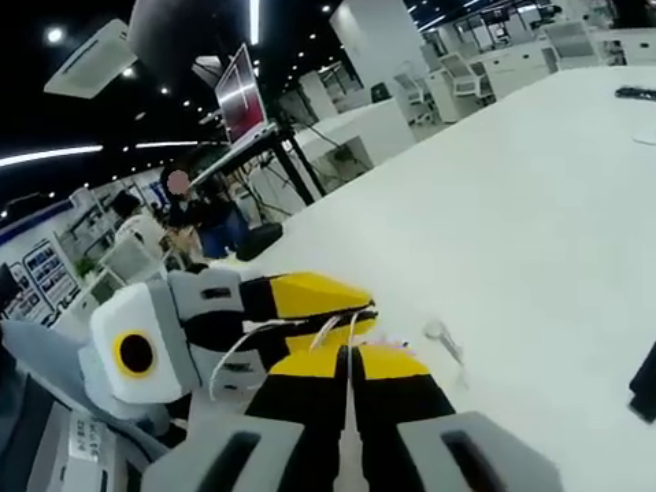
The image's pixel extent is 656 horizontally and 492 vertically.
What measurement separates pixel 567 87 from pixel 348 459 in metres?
0.786

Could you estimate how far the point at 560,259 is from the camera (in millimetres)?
158

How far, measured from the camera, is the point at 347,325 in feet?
0.467

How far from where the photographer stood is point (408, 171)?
0.467 metres

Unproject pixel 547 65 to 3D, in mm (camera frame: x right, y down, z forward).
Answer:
(1718, -1399, 1430)

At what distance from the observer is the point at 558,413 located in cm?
8.9

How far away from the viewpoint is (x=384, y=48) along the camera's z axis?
371.7 cm

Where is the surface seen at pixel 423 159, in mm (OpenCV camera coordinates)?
(171, -153, 478)

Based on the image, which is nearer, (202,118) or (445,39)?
(445,39)

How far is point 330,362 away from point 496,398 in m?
0.097

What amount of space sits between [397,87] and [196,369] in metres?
4.699

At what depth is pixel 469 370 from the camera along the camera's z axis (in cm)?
14.4

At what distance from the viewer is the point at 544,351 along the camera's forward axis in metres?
0.120

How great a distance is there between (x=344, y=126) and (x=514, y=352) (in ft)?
6.470

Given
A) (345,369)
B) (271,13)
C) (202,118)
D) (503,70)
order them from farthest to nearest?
(202,118)
(271,13)
(503,70)
(345,369)

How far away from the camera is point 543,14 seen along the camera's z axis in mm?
2733

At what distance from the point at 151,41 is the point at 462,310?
1107mm

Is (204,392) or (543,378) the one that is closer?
(543,378)

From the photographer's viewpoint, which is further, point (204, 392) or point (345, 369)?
point (204, 392)

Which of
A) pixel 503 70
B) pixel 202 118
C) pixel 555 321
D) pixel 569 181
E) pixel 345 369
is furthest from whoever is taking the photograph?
pixel 202 118

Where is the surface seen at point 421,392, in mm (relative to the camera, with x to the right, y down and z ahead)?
(29, 48, 80)

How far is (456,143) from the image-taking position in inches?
18.42

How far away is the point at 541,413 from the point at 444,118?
12.991 ft
